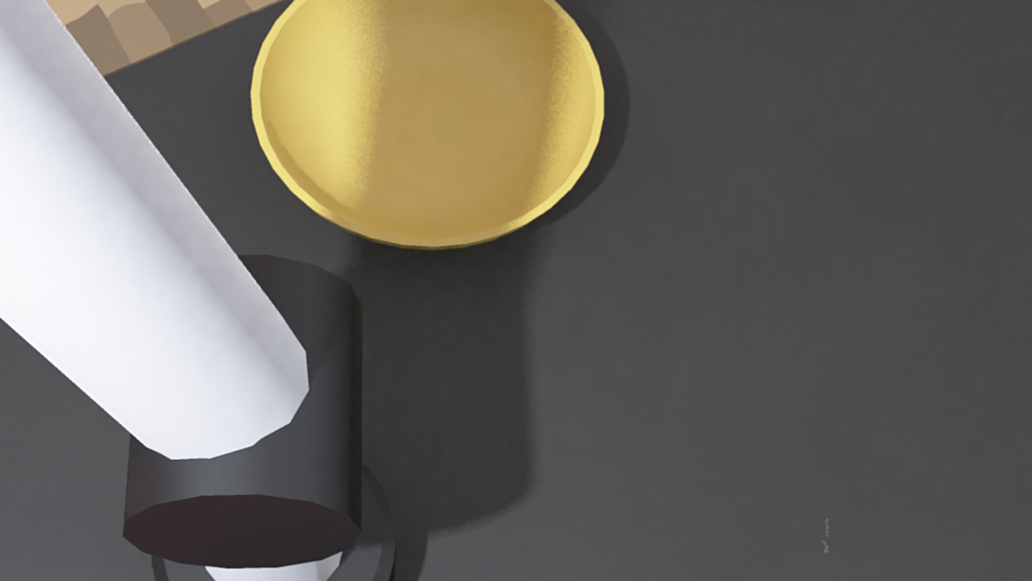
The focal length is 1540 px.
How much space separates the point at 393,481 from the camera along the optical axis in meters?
0.520

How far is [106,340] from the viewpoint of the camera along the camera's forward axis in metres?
0.296

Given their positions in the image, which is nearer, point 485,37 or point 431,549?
point 431,549

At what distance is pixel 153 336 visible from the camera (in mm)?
301

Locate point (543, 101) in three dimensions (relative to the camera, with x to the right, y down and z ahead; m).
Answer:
(0.010, -0.072, 0.582)

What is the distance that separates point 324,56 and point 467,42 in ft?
0.183

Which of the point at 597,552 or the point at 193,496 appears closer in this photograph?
the point at 193,496

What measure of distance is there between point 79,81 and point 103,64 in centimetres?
34.4

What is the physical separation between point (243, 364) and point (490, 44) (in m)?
0.288

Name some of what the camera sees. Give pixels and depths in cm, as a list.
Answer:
- bowl (427, 114): 58.4 cm

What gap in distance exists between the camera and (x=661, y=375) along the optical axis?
0.545 metres

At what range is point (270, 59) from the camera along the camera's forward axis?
558mm

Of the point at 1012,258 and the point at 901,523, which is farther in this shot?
the point at 1012,258

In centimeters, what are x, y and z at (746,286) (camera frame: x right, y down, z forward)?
(8.4, -0.1, 56.4)

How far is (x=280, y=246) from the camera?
558 millimetres

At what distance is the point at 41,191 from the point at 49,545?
27.5cm

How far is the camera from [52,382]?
52.7 centimetres

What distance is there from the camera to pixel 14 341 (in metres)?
0.533
